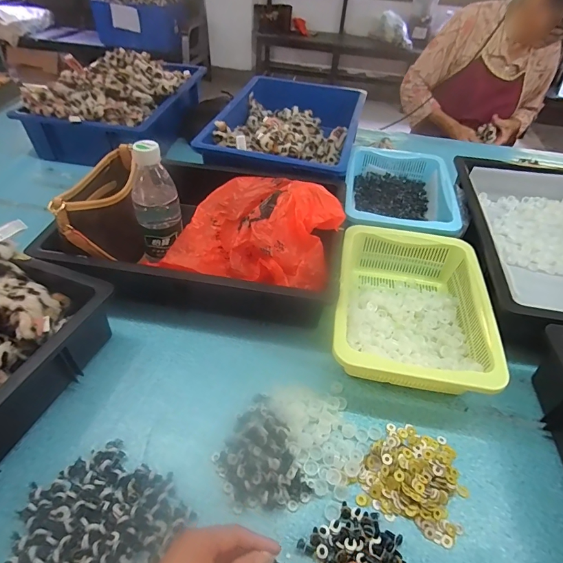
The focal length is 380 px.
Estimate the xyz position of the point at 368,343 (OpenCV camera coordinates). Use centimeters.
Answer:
(12.1, 8.6, 52.4)

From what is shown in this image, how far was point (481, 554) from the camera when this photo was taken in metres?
0.380

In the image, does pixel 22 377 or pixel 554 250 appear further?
pixel 554 250

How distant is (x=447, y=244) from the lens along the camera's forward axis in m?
0.625

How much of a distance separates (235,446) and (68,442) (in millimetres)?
188

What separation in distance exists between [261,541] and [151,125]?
82.2 centimetres

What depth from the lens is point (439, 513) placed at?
0.399 meters

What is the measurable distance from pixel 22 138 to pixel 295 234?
80.1 cm

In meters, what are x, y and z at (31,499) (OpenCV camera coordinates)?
(-0.252, 0.220, 0.381)

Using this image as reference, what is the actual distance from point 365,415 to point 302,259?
0.767 ft

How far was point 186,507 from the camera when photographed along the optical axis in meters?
0.386

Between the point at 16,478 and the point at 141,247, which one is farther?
the point at 141,247

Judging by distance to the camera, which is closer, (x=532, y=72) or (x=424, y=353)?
(x=424, y=353)

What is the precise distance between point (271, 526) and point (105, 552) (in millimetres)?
158

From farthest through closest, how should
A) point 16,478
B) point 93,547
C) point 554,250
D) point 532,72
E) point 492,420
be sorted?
1. point 532,72
2. point 554,250
3. point 492,420
4. point 16,478
5. point 93,547

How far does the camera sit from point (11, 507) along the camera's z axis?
37.9cm

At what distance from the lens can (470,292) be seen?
56.7 centimetres

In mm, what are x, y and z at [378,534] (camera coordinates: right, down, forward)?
(97, 254, 379)

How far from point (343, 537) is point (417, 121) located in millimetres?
1338

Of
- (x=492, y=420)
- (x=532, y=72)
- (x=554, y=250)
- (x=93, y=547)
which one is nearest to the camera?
(x=93, y=547)

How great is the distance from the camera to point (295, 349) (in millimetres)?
555

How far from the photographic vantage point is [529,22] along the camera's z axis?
1.133 metres

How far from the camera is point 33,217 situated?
77.9cm
